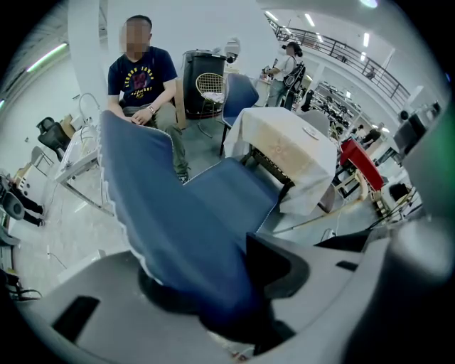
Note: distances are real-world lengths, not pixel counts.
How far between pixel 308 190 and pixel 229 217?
1.432 feet

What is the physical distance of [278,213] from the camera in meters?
0.952

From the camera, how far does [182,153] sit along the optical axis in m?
0.768

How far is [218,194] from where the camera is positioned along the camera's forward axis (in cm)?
49.1

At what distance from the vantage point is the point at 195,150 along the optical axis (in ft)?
4.007

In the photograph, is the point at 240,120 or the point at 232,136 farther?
the point at 232,136

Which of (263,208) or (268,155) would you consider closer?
(263,208)

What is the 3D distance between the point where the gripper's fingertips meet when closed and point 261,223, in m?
0.408

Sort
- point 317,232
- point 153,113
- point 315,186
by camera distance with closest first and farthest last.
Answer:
point 315,186 < point 153,113 < point 317,232

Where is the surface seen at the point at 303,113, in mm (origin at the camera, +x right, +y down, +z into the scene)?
(896, -787, 952)

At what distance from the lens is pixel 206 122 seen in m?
1.595

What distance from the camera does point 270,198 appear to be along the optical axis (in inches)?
20.64

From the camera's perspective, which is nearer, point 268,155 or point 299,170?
point 299,170

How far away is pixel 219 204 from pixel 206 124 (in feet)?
4.944

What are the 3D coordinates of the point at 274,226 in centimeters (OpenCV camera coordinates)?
(44.7, 39.7, 88.3)

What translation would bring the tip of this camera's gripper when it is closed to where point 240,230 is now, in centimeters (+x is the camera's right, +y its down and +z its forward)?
(5.5, 15.0, 31.2)

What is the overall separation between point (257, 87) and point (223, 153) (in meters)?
2.712

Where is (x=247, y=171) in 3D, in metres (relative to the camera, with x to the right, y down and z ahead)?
(0.126, -0.059, 0.597)

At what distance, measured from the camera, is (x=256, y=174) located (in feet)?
3.875

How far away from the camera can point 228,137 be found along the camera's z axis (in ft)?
2.545

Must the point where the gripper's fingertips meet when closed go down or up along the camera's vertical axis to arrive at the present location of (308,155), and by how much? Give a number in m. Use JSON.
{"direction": "up", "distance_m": 0.176}

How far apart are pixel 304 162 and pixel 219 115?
5.941ft

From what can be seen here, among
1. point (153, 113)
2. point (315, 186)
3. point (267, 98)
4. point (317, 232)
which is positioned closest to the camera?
point (315, 186)

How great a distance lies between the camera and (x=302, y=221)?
94.1 centimetres

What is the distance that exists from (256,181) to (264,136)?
258mm

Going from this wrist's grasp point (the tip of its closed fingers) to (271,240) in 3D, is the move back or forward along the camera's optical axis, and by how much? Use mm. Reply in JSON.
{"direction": "back", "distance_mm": 37}

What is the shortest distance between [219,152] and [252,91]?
75.0 centimetres
